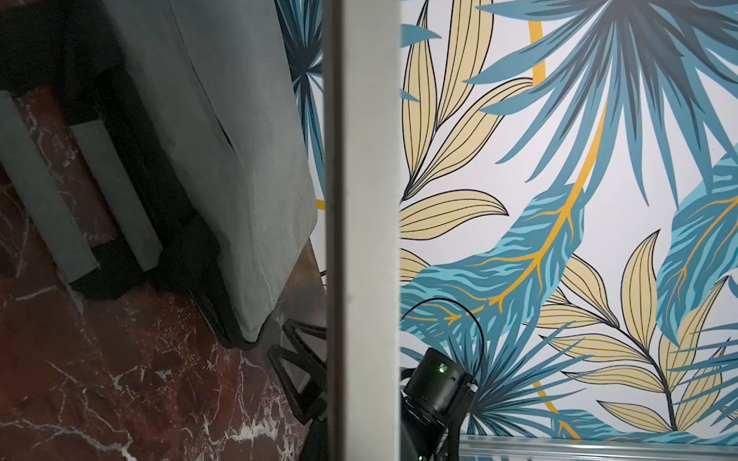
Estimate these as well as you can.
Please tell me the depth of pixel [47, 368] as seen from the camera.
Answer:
The camera is 0.202 m from pixel [47, 368].
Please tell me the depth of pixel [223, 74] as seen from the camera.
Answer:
The camera is 0.336 m from pixel [223, 74].
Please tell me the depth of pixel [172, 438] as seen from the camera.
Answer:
The camera is 0.293 m from pixel [172, 438].
